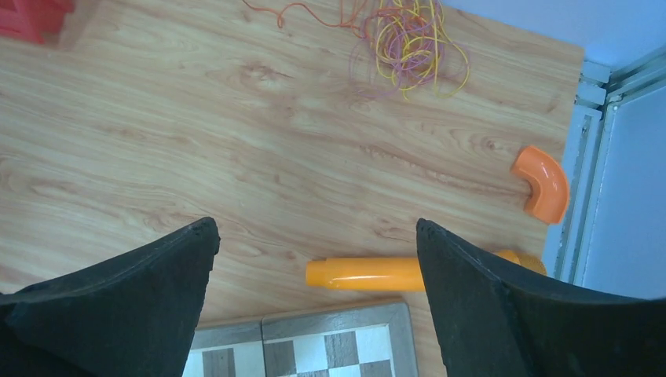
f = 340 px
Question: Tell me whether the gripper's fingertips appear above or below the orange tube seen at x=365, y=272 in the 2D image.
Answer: above

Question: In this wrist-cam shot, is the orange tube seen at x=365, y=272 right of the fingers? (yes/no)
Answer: yes

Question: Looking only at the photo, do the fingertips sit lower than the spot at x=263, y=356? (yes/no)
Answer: no

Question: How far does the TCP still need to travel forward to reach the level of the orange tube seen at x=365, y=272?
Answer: 65 mm

